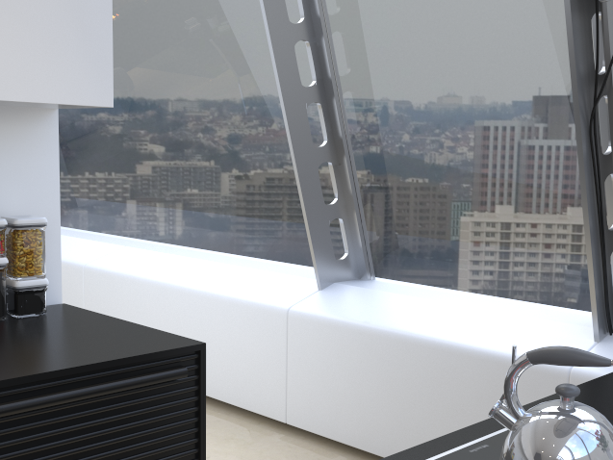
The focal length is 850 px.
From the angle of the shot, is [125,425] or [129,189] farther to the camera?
[129,189]

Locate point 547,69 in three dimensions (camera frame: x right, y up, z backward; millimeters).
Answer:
(943, 629, -3305)

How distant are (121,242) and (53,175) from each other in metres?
3.02

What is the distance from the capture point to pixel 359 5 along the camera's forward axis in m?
3.89

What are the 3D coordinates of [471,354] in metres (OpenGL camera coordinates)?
(0.66, -0.50, -3.37)

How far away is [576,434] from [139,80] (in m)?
4.45

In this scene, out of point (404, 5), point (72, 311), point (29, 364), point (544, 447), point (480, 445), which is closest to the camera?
point (544, 447)

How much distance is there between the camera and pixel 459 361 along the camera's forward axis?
341cm

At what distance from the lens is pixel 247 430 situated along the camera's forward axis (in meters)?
4.28

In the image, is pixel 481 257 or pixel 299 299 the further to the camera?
pixel 299 299

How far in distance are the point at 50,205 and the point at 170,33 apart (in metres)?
2.25

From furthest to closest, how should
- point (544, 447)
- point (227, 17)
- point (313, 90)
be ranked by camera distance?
1. point (227, 17)
2. point (313, 90)
3. point (544, 447)

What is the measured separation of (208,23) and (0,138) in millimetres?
2085

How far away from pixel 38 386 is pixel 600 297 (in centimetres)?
205

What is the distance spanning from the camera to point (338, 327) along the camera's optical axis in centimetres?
391

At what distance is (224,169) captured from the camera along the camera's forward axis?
16.6 ft

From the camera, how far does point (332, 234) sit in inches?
179

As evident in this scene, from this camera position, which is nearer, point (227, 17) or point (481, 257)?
point (481, 257)

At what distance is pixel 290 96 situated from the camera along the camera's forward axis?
404cm

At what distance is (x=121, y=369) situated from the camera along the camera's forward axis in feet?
7.44

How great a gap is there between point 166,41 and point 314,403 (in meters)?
2.31

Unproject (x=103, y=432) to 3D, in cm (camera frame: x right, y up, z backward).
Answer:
(-52, -53, -224)

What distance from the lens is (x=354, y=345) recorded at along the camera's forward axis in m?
3.84
